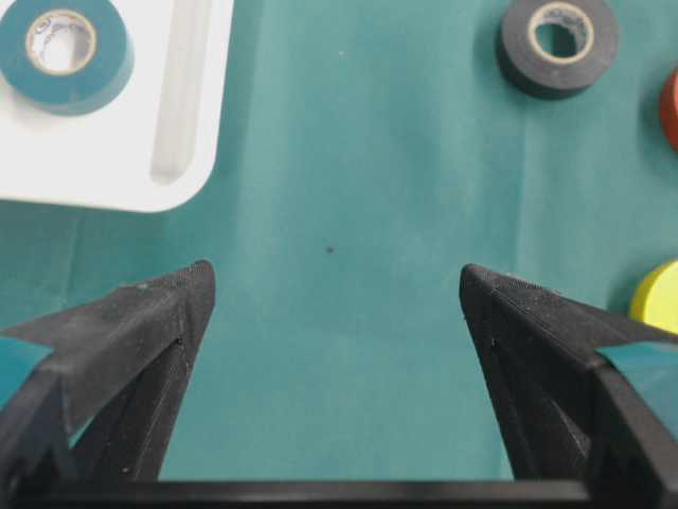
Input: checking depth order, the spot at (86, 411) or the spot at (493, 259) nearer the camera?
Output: the spot at (86, 411)
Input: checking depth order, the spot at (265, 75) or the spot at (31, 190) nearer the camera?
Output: the spot at (31, 190)
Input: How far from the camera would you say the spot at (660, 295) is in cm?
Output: roughly 36.1 cm
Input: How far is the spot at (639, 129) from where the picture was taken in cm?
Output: roughly 39.4 cm
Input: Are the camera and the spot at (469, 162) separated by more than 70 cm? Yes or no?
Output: no
